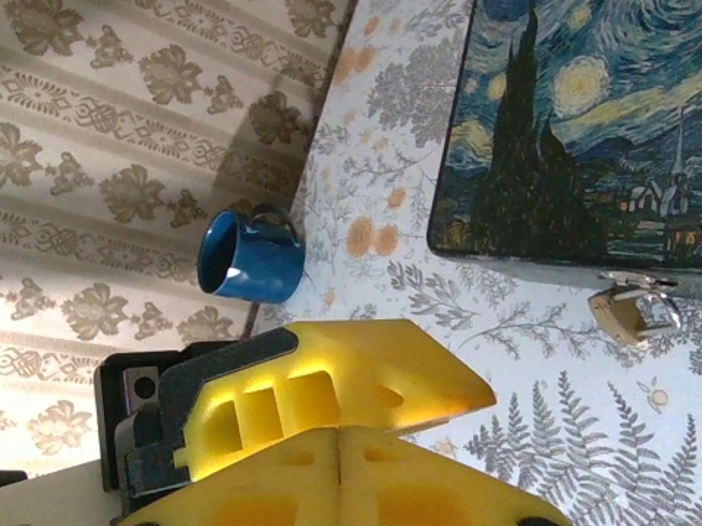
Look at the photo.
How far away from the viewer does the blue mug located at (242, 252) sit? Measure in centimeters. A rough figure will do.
Approx. 56 cm
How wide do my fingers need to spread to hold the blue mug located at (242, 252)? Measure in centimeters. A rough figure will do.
Approx. 11 cm
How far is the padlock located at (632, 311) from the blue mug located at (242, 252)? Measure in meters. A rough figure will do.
Approx. 0.36 m
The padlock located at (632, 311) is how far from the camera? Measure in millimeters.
Approx. 292 mm
